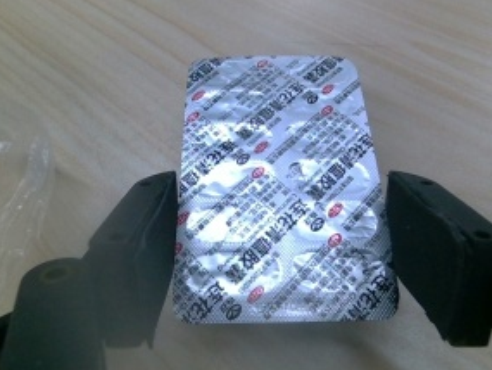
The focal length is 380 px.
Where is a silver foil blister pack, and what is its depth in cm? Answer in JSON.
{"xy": [283, 256], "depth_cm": 8.9}
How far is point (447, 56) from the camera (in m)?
0.169
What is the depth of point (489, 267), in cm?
6.7
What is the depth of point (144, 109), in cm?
16.2
